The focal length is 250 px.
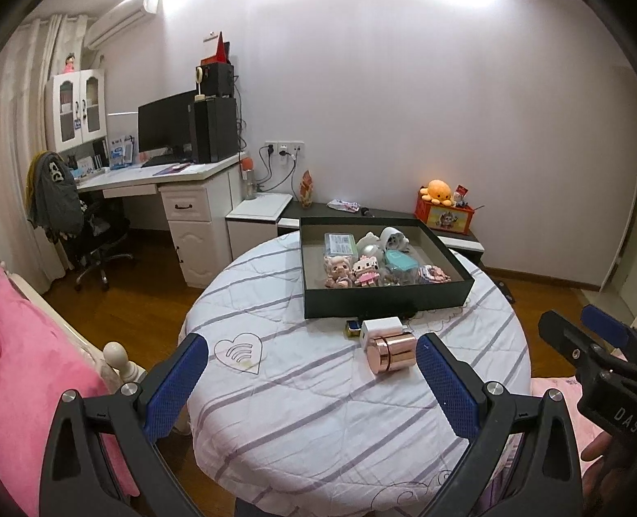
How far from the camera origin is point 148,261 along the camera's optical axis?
1646 mm

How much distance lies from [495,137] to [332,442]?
1.781 metres

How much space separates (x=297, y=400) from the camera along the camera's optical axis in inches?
9.69

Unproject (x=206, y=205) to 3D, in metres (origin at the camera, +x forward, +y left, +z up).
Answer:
(1.131, 0.546, 0.265)

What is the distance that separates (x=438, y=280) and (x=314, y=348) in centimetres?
25.0

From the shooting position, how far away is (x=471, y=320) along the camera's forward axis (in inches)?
13.85

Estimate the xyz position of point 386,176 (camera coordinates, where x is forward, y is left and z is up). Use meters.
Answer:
(1.466, -0.426, 0.506)

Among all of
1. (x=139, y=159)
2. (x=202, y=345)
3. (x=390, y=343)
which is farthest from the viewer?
(x=139, y=159)

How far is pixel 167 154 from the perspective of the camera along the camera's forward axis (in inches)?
57.00

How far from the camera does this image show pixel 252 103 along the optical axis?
1309 mm

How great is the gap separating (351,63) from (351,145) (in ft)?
1.728

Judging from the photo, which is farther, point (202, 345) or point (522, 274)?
point (522, 274)

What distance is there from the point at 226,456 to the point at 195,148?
4.574 feet

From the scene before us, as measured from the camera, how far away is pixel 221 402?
9.29 inches

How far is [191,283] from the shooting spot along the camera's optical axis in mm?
1435

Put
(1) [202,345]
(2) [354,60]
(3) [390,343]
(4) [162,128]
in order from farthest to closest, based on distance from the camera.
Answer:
(4) [162,128] → (2) [354,60] → (3) [390,343] → (1) [202,345]

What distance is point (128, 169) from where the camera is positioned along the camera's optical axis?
1.385m

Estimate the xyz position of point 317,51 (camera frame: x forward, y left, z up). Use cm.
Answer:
(109.6, -0.7, 120.8)

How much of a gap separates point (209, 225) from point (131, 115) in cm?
142.5

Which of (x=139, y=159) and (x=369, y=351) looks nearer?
(x=369, y=351)

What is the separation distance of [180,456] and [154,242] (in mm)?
1800

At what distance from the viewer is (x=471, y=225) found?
1.528m
